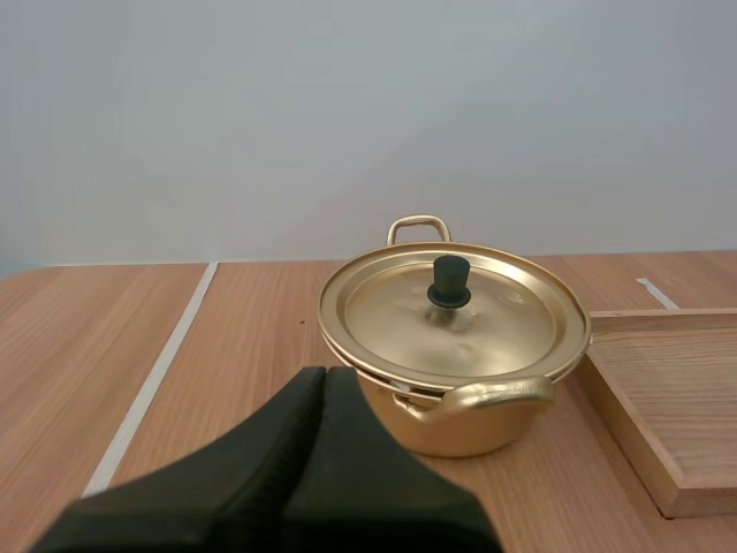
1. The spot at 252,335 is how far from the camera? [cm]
37.5 centimetres
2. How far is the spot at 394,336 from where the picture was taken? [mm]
256 millimetres
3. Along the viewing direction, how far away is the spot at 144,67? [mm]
387 millimetres
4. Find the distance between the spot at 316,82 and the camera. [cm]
40.1 centimetres
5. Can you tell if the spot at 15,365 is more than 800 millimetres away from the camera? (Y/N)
N
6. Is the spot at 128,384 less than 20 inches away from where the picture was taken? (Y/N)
Y
